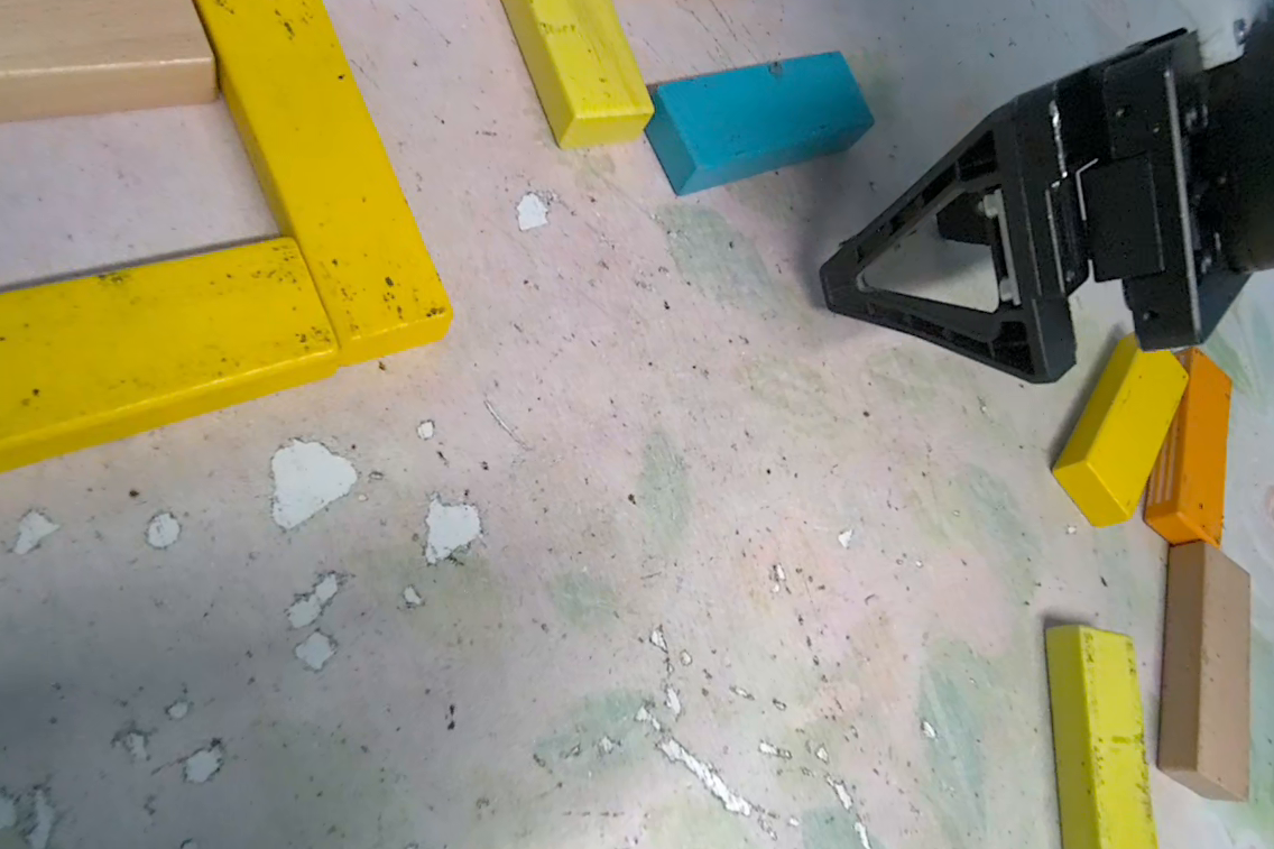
I'm about to grab the teal block. How wide is it? No need to be exact. Tell me briefly. Answer: About 33mm, judging by the image.
depth of the teal block
No need to be exact. Tell me briefly. Answer: Close to 247mm.
